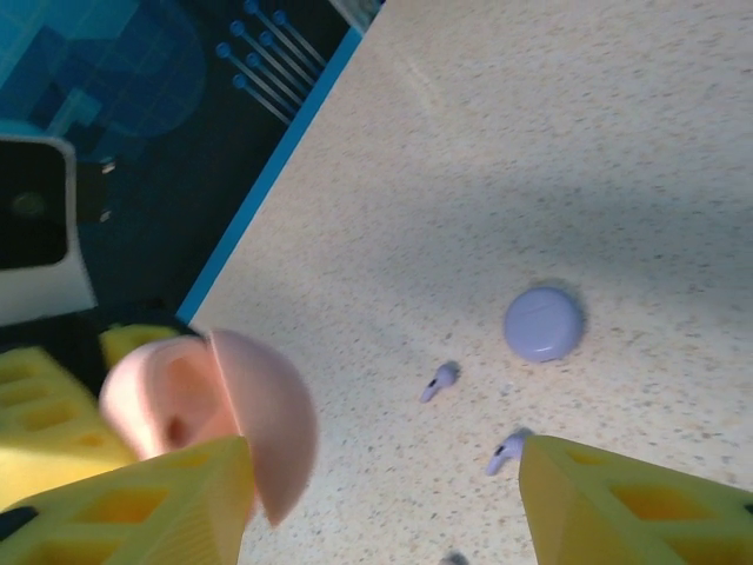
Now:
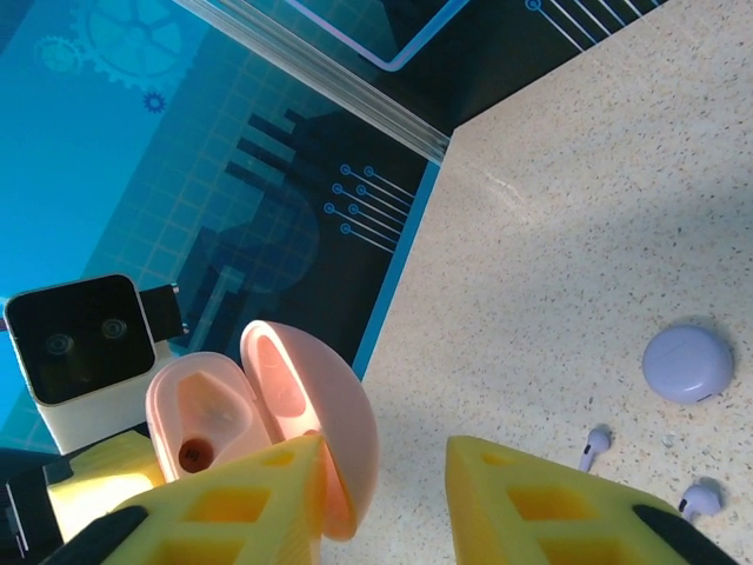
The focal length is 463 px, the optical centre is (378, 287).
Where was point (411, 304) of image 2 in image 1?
[296, 188]
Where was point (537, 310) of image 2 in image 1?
[422, 232]
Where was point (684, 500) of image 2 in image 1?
[503, 445]
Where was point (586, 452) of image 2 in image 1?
[432, 384]
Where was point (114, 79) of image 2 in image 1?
out of view
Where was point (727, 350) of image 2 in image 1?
[580, 320]
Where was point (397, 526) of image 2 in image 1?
hidden
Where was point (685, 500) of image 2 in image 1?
[504, 446]
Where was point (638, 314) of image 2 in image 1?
[514, 264]
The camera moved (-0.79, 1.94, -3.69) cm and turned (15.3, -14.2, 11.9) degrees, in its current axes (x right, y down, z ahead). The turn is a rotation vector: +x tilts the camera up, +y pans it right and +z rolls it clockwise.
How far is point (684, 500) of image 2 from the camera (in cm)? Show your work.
Same point in image 1: (503, 445)
Lens distortion: small
Without the rotation = (503, 445) rotated by (-15.3, 14.2, -11.9) degrees = (723, 579)
Shift in y = 579 − 500 = 79 px
Pixels from centre = 579 − 287 = 292 px
Depth = (focal length × move down − pixels from centre × move ahead) ÷ shift = (463 × 1.94 − 292 × (-3.69)) ÷ 79 = (898.22 − (-1077.48)) ÷ 79 = 1975.7 ÷ 79 = 25.0 cm
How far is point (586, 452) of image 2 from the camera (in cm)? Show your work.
Same point in image 1: (432, 384)
Lens distortion: small
Without the rotation = (432, 384) rotated by (-15.3, 14.2, -11.9) degrees = (603, 507)
Shift in y = 507 − 452 = 55 px
Pixels from centre = 507 − 287 = 220 px
Depth = (focal length × move down − pixels from centre × move ahead) ÷ shift = (463 × 1.94 − 220 × (-3.69)) ÷ 55 = (898.22 − (-811.8)) ÷ 55 = 1710.02 ÷ 55 = 31.1 cm
